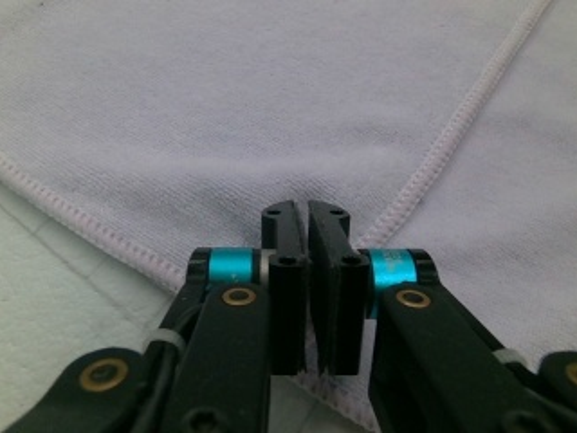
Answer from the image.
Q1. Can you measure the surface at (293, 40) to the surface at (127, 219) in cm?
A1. About 10.1 cm.

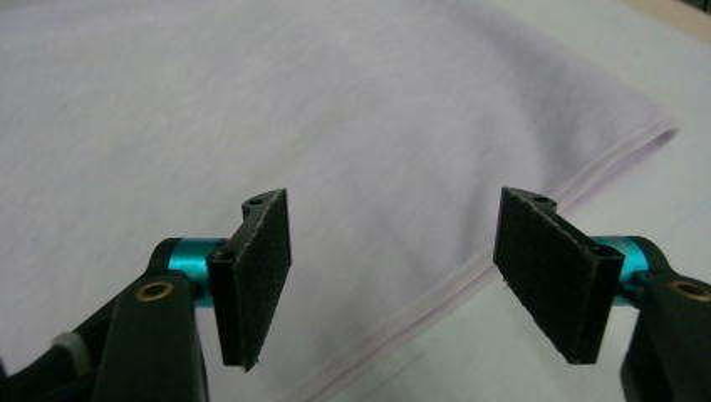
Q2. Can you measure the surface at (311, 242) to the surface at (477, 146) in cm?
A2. About 9.9 cm.

